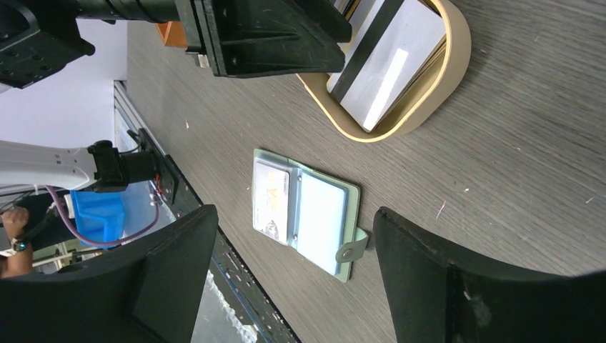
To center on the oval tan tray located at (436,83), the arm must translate right.
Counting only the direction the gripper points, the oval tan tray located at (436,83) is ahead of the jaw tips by 68 millimetres.
